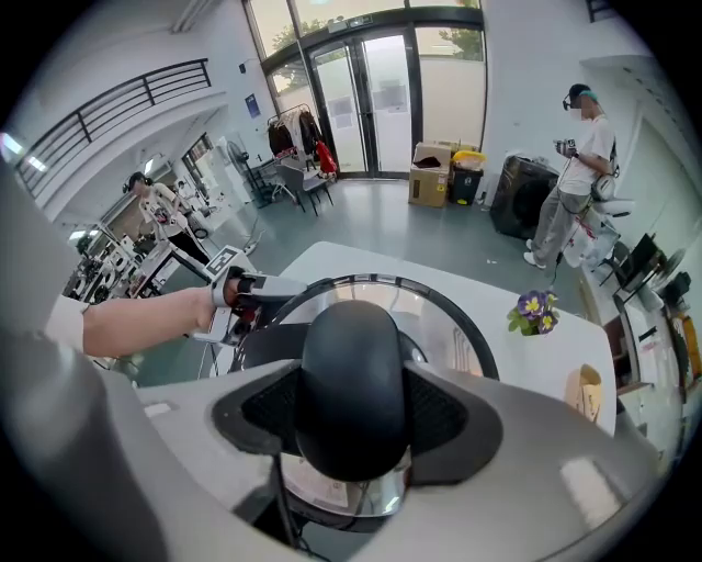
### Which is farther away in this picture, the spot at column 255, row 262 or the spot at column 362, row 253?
spot at column 255, row 262

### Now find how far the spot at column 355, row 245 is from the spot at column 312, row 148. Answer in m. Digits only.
2.05

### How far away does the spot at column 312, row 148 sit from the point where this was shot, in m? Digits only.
2.34

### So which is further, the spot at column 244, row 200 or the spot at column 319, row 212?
spot at column 244, row 200

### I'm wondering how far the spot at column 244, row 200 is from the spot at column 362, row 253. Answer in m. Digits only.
4.79

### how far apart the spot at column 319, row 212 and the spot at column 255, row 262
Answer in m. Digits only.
1.21

